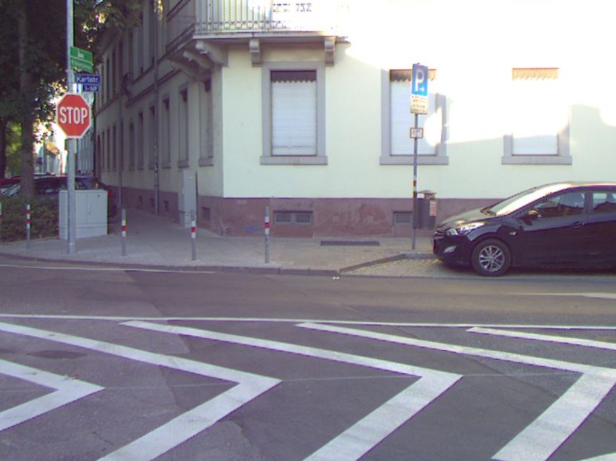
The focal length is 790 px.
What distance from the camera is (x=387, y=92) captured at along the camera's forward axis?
1764 cm

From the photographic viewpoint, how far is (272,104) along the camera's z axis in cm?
1787

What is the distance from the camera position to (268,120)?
58.3 ft

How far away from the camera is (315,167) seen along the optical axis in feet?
58.5

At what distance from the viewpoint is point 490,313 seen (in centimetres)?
895

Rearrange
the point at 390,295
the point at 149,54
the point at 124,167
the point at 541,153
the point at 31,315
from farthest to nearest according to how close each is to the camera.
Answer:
1. the point at 124,167
2. the point at 149,54
3. the point at 541,153
4. the point at 390,295
5. the point at 31,315

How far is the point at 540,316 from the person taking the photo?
8.83 metres

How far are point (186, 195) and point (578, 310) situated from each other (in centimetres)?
1277

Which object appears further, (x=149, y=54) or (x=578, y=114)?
(x=149, y=54)

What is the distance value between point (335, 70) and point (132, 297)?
9.24 meters

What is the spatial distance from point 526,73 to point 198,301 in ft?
36.2

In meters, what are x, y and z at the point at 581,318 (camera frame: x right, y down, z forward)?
(2.90, 0.89, 8.70)

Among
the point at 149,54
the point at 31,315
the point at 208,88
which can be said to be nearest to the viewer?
the point at 31,315

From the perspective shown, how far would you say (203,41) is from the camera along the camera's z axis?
1703 centimetres

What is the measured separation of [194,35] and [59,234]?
5.66m

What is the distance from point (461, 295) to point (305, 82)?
28.5ft

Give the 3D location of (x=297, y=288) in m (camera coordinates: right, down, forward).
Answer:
(-0.17, 0.76, 11.10)

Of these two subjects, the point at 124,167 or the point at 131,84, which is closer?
the point at 131,84

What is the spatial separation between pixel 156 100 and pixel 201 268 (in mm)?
13205

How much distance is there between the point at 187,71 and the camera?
1980cm

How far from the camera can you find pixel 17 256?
15823mm

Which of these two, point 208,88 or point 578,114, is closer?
point 578,114

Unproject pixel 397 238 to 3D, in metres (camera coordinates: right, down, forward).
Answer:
(1.89, 0.14, 17.21)
